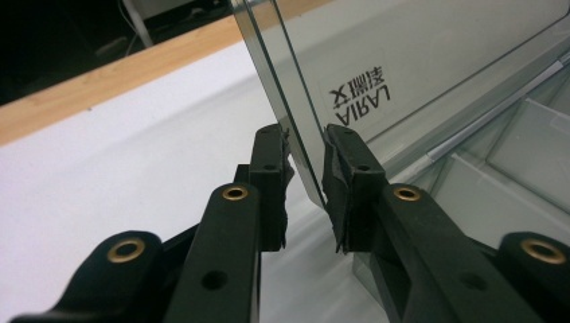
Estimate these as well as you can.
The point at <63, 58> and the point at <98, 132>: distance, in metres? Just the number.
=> 1.404
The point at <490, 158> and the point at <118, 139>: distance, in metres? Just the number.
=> 0.222
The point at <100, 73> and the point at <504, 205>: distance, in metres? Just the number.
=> 0.338
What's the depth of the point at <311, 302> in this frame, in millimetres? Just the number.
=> 120
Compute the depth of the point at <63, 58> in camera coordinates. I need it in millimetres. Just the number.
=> 1252
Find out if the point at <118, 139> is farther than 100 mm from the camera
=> yes
